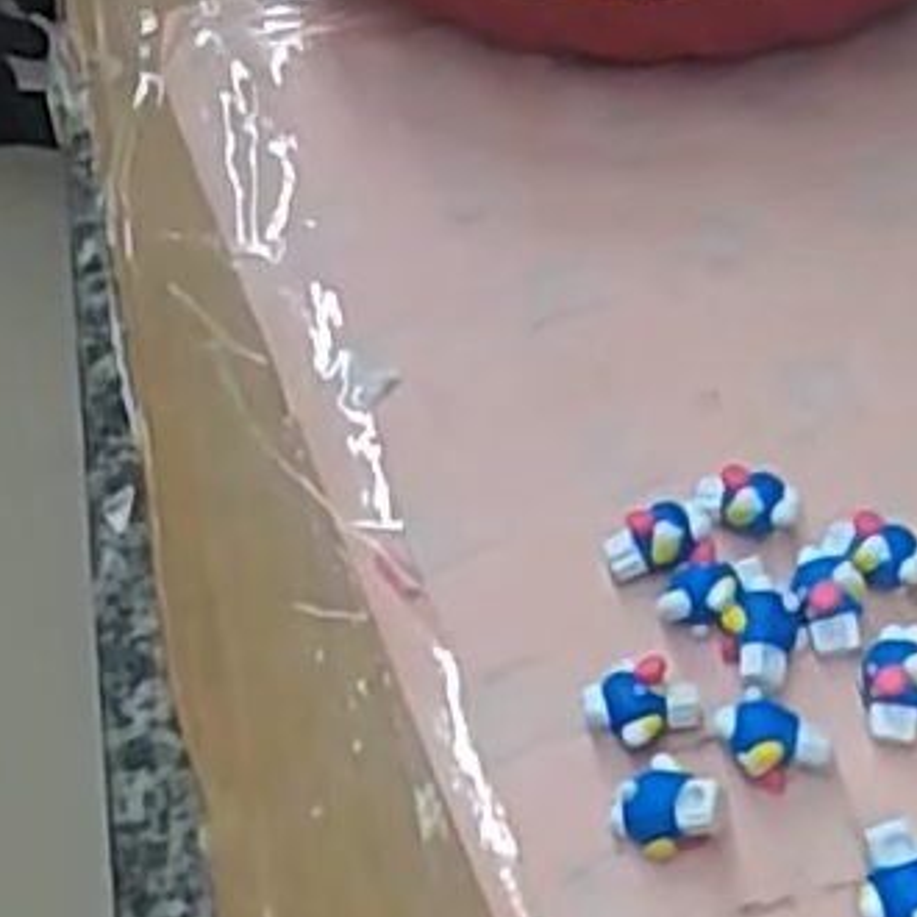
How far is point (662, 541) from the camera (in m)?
0.330
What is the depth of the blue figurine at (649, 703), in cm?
31.1
